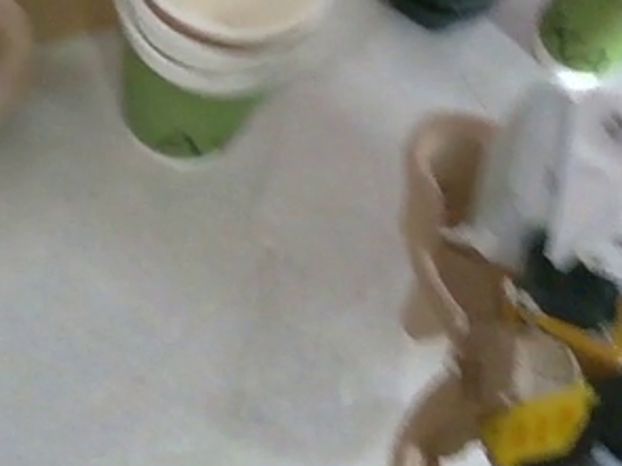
Input: What depth would a depth sensor at the camera report for point <572, 104>?
A) 57.7 centimetres
B) 33.3 centimetres
C) 19.3 centimetres
D) 99.7 centimetres
Output: C
Input: Guess how far point <209, 249> is from the lens.
A) 25.8 centimetres
B) 44.4 centimetres
C) 76.4 centimetres
D) 131.4 centimetres
Output: B
Input: What's the length of the vector from point <279, 136> to point <606, 399>?
A) 14.3 centimetres
B) 29.9 centimetres
Output: B
Input: Which is the closer of the two, point <606, 399> or point <169, 125>?
A) point <606, 399>
B) point <169, 125>
Output: A
Input: From point <211, 24>, how far is point <83, 422>?
A) 81.4 centimetres
B) 166.5 centimetres
C) 19.4 centimetres
D) 39.8 centimetres
Output: C
